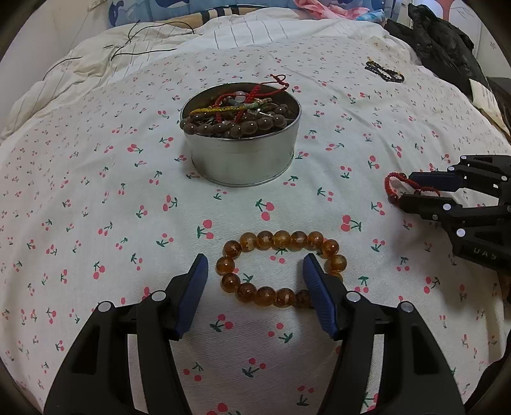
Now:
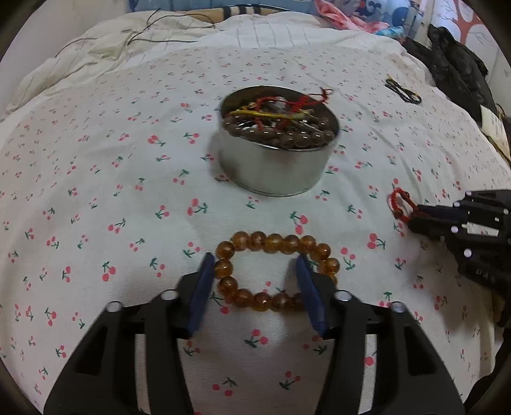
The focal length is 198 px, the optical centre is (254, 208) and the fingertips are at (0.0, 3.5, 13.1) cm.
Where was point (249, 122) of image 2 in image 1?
[212, 120]
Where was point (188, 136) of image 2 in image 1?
[163, 140]
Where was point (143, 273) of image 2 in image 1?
[126, 268]
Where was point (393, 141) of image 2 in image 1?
[370, 120]
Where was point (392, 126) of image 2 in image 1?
[371, 106]
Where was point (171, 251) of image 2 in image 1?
[149, 245]
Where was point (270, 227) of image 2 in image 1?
[237, 215]
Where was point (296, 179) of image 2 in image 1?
[262, 168]
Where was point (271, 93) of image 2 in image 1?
[234, 89]
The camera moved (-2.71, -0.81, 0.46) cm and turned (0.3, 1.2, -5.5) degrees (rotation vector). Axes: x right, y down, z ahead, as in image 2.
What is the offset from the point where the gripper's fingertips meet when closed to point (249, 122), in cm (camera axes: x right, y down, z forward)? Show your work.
Same point in image 1: (212, 120)
Lens distortion: too large to triangulate
Estimated depth ~ 11.6 cm
Right of the camera ~ -0.3 cm
Down from the camera ~ -5.4 cm
Offset = (right, down, depth) - fingertips = (-0.3, -5.4, 11.6) - (0.0, 3.5, 13.1) = (-0.3, -8.9, -1.5) cm
If I closed now, would that point be between the fingertips? no
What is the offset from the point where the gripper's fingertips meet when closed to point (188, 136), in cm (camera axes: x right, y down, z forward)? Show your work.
Same point in image 1: (163, 140)
Lens distortion: too large to triangulate
Estimated depth ~ 17.8 cm
Right of the camera ~ -6.5 cm
Down from the camera ~ -7.1 cm
Offset = (right, down, depth) - fingertips = (-6.5, -7.1, 17.8) - (0.0, 3.5, 13.1) = (-6.5, -10.6, 4.7) cm
If I closed now, would that point be between the fingertips? no
